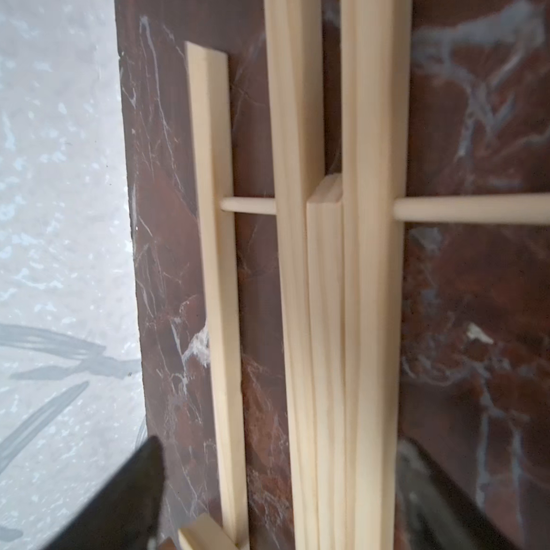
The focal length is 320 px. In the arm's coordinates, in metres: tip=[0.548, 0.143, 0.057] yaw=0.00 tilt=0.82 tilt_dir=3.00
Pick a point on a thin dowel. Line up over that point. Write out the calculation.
Thin dowel: pixel (484, 209)
Spot straight below the gripper: (344, 396)
Error right in the picture ≈ 0.028 m
Error up in the picture ≈ 0.066 m
Picture right, in the arm's axes = (cos(yaw), sin(yaw)) = (cos(0.00), sin(0.00)) = (1.000, 0.000)
Picture up, in the arm's axes = (-sin(yaw), cos(yaw)) = (0.000, 1.000)
Move = error right * picture right + error up * picture up = 0.028 * (1.000, 0.000) + 0.066 * (0.000, 1.000) = (0.028, 0.066) m
Target = tip + move = (0.548, 0.143) + (0.028, 0.066) = (0.576, 0.209) m
Distance to move = sqrt(0.028^2 + 0.066^2) = 0.072 m
Lined up before moving (within 0.02 m)? 0.072 >= 0.02, so no
